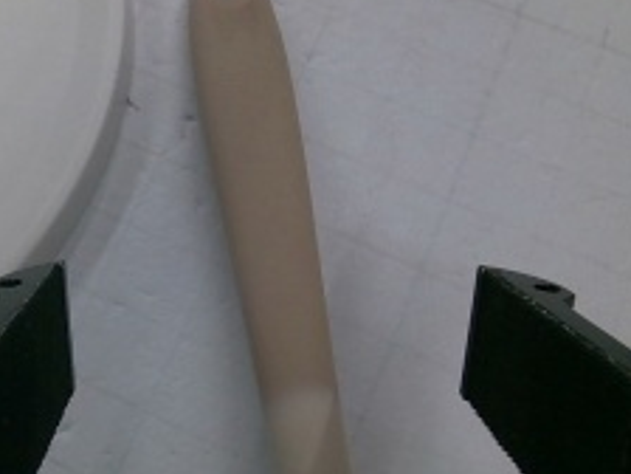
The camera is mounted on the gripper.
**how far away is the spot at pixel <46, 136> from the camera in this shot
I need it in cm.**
14.2 centimetres

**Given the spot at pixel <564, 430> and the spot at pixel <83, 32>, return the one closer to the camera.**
the spot at pixel <564, 430>

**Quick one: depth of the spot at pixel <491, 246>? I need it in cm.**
16.3 centimetres

